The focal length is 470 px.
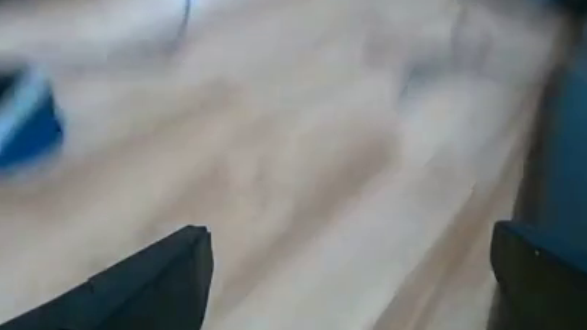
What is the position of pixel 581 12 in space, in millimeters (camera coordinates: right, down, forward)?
(329, -174, 513)

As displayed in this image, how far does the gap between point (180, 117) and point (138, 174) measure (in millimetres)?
53

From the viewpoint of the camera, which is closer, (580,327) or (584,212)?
(580,327)

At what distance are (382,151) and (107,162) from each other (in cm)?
18.9

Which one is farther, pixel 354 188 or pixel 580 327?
pixel 354 188

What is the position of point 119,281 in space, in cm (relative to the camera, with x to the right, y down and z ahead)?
(-2.8, 1.9, 7.6)

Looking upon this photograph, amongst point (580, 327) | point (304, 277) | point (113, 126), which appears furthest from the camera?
point (113, 126)

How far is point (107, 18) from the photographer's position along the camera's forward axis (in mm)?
378

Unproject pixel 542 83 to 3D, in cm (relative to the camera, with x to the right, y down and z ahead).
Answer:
(23.4, -7.7, 42.5)

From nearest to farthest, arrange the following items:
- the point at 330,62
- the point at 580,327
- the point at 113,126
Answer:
the point at 580,327, the point at 113,126, the point at 330,62

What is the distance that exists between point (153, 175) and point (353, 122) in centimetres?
15.1

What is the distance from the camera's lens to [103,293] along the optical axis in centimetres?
7.2

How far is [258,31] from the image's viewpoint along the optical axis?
1.311 feet

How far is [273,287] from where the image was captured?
27.2cm

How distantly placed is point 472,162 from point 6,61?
34.6 centimetres

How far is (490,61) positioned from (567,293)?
396 mm

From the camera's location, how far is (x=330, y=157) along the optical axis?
33.4 cm

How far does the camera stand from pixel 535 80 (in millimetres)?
426

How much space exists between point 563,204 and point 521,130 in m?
0.10

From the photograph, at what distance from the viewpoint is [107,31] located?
37.0 centimetres

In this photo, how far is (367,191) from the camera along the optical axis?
32.2 centimetres

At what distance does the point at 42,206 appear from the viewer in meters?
0.28
